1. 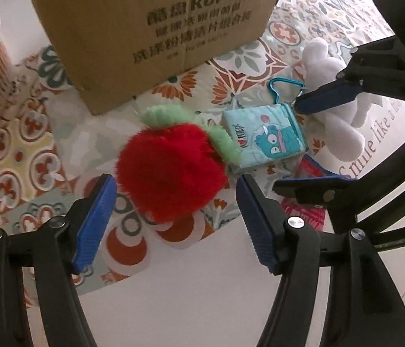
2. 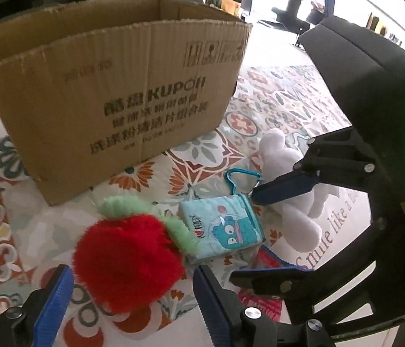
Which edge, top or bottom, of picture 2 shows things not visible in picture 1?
top
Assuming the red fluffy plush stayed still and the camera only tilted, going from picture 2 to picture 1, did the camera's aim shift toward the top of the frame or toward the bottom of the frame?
toward the bottom of the frame
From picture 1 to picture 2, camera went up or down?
up
